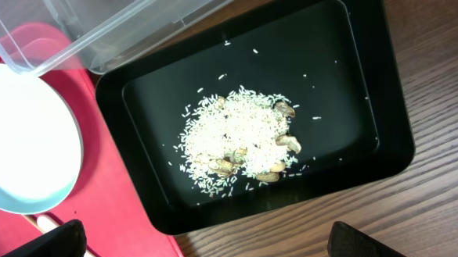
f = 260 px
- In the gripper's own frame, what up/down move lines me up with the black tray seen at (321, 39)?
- up by 5.8 centimeters
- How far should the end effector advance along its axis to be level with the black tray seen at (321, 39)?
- about 19.8 centimeters
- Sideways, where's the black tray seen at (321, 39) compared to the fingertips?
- right by 11.2 centimeters
